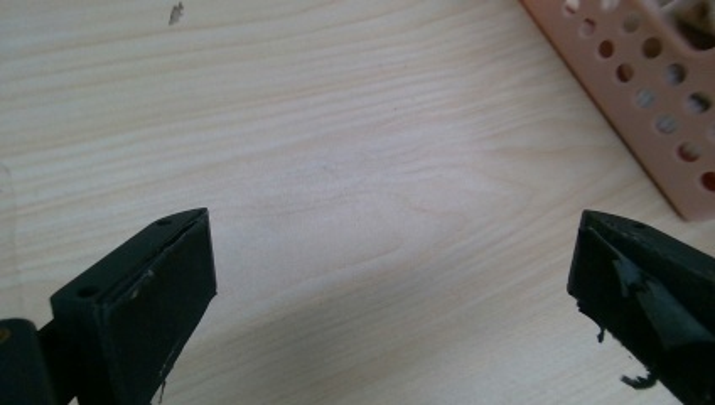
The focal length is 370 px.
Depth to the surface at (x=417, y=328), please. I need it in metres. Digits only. 0.142
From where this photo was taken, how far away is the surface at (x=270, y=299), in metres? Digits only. 0.139
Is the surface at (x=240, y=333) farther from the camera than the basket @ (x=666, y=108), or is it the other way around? basket @ (x=666, y=108)
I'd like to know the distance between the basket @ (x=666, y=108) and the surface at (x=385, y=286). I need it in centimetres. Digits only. 14.6
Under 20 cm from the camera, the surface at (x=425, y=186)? yes
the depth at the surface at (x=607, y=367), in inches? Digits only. 5.7
